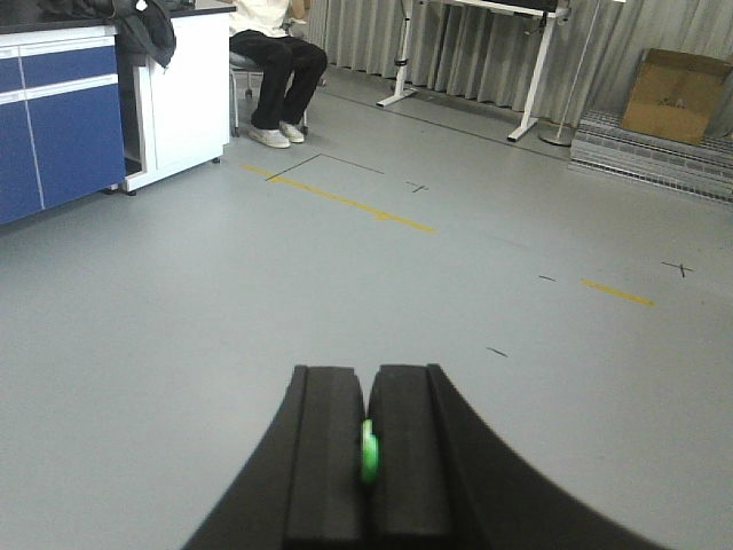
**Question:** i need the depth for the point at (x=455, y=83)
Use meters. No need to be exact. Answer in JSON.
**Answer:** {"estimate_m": 4.51}

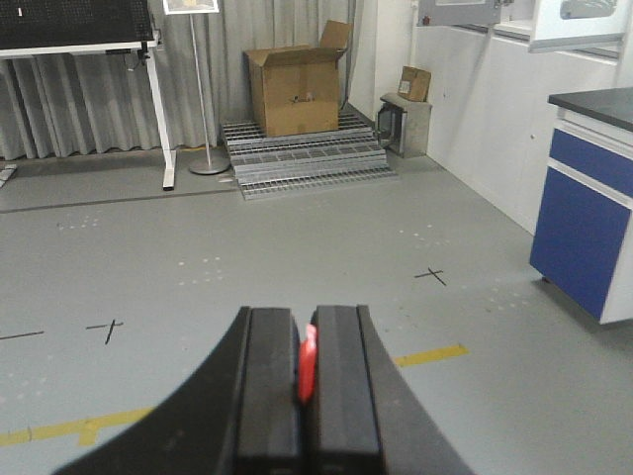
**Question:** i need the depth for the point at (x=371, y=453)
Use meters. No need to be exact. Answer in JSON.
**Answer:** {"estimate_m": 0.07}

